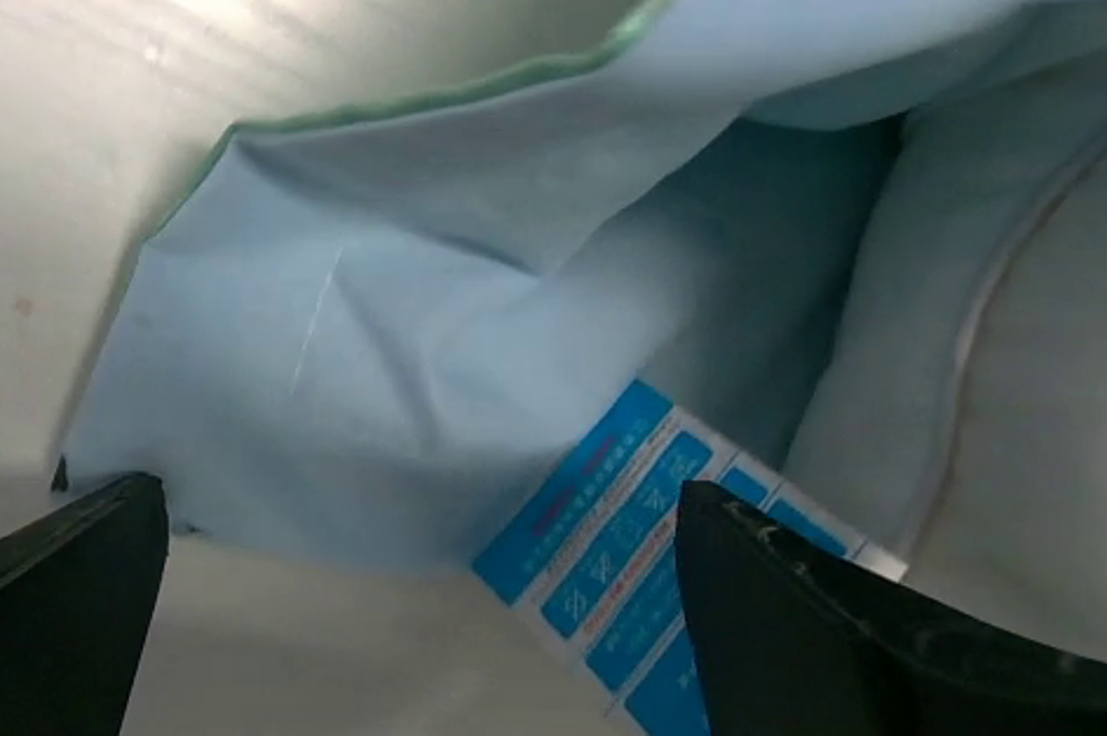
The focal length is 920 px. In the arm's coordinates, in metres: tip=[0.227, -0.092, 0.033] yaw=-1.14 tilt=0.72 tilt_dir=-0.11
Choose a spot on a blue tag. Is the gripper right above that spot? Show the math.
Blue tag: at (620, 575)
Spot straight below the gripper: (382, 467)
Gap right in the image ≈ 0.033 m
Gap up in the image ≈ -0.015 m
Image right, in the arm's axes = (cos(yaw), sin(yaw)) = (cos(-1.14), sin(-1.14)) = (0.418, -0.909)
Image up, in the arm's axes = (-sin(yaw), cos(yaw)) = (0.909, 0.418)
Move = gap right × image right + gap up × image up = 0.033 × (0.418, -0.909) + (-0.015) × (0.909, 0.418) = (0.000, -0.036) m
Goal = tip + move = (0.227, -0.092) + (0.000, -0.036) = (0.227, -0.128) m
Length of the move = √(0.000² + (-0.036)²) = 0.036 m
Lined up (within 0.02 m)? 0.036 ≥ 0.02, so no
